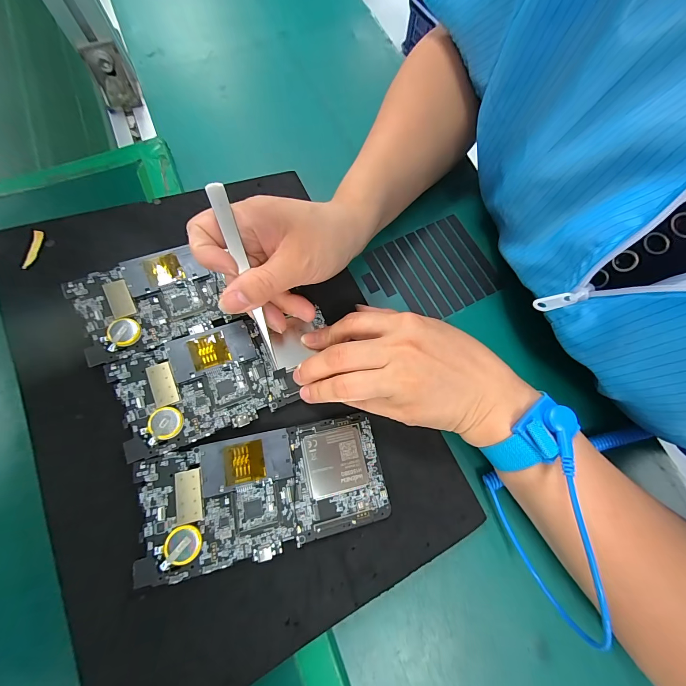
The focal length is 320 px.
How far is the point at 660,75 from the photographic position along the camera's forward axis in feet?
0.471

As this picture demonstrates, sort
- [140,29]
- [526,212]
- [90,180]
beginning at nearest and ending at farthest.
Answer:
[526,212]
[90,180]
[140,29]

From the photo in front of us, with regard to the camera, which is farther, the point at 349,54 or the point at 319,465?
the point at 349,54

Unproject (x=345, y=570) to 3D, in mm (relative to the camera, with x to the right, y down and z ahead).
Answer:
(2, 148, 205)

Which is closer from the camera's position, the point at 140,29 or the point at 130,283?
the point at 130,283

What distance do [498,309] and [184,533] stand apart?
0.973ft

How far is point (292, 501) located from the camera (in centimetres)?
20.9

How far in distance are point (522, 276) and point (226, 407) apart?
23.7 centimetres

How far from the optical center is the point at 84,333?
0.714 ft

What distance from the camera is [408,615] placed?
222 mm

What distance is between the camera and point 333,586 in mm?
201

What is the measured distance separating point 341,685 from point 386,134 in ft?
1.263

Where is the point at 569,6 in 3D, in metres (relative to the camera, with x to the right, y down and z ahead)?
(0.121, -0.179, 0.168)

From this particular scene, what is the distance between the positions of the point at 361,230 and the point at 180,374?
0.543 ft

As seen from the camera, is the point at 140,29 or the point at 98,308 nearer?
the point at 98,308

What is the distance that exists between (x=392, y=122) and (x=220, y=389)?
0.834 feet

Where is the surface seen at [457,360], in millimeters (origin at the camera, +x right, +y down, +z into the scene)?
(74, 12, 203)

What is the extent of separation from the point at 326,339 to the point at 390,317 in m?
0.053

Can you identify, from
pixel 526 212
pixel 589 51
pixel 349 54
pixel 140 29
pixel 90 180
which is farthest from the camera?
pixel 349 54

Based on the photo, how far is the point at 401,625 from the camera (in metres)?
0.219

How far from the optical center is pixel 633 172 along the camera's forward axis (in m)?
0.153

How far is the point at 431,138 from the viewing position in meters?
0.257

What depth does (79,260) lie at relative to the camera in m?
0.241
